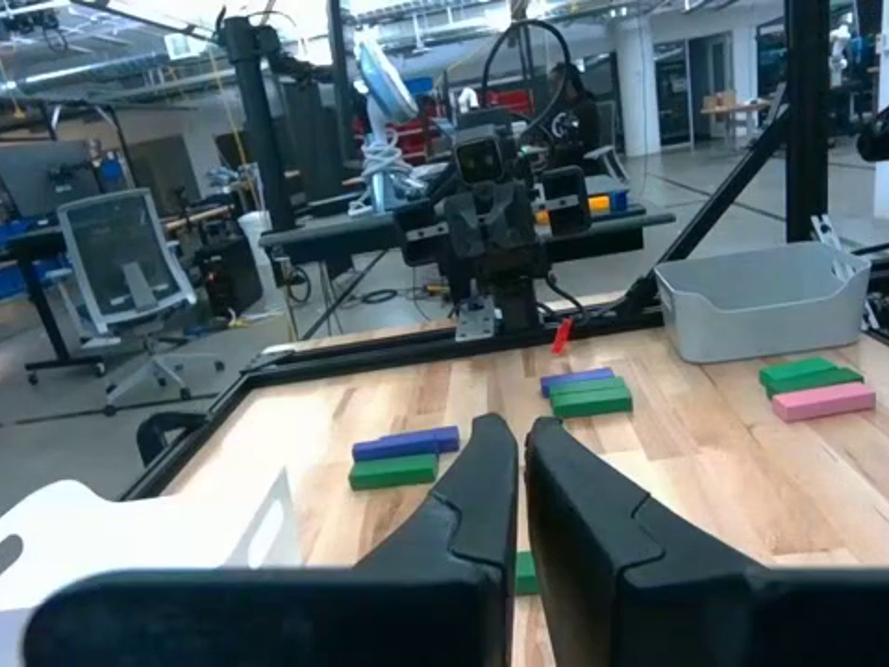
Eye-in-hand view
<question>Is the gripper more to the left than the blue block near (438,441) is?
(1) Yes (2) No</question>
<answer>2</answer>
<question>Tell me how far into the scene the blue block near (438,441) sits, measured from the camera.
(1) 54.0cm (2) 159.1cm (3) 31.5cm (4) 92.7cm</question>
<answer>1</answer>
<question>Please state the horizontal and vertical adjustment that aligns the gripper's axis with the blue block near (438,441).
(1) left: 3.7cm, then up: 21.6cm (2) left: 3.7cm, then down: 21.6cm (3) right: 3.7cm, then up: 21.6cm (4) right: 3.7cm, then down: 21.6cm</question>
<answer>2</answer>
